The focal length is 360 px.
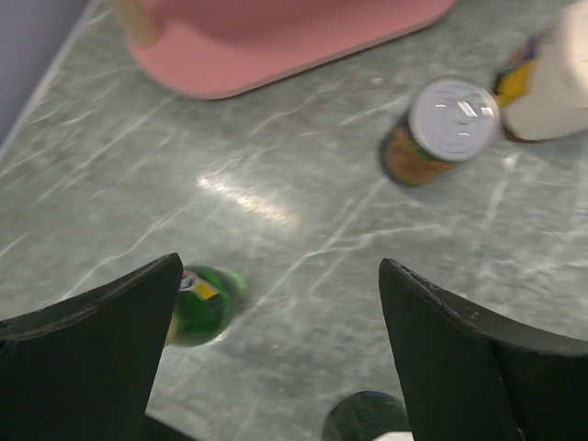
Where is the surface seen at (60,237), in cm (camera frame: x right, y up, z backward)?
(-24.7, -1.6, -37.8)

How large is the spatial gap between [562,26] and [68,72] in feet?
1.621

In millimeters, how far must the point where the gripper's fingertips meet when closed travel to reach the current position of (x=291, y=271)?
236

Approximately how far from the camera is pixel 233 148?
395 millimetres

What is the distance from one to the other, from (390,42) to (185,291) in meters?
0.360

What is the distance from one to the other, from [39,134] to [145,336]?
0.380m

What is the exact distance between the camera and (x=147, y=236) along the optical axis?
1.251 ft

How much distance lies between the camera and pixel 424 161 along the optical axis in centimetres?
31.3

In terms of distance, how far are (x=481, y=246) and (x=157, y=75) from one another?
393mm

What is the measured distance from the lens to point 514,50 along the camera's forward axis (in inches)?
16.56

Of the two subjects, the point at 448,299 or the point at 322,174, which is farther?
the point at 322,174

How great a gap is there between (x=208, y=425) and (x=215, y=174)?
0.857ft

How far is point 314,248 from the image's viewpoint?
0.386m

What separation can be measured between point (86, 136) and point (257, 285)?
9.75 inches

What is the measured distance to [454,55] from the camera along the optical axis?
0.417m

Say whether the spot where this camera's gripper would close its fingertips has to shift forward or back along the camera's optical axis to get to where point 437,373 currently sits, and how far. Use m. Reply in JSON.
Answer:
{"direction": "back", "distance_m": 0.060}

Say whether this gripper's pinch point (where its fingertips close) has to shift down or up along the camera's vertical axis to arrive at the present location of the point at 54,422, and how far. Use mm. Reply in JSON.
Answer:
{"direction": "down", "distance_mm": 24}

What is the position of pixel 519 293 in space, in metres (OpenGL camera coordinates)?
(0.248, -0.077, -0.389)

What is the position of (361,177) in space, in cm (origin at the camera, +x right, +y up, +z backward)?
(7.6, 5.0, -39.6)

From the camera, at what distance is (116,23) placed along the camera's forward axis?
0.405m

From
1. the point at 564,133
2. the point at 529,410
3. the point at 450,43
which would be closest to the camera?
the point at 529,410

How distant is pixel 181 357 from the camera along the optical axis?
369mm

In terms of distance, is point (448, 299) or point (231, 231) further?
point (231, 231)

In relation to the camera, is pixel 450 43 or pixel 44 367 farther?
pixel 450 43

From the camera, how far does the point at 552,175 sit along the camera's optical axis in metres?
0.406

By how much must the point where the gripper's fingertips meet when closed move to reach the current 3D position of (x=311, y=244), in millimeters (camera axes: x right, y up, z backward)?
(26, -6, -237)

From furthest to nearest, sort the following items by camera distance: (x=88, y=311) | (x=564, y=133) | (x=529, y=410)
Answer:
(x=564, y=133) → (x=88, y=311) → (x=529, y=410)
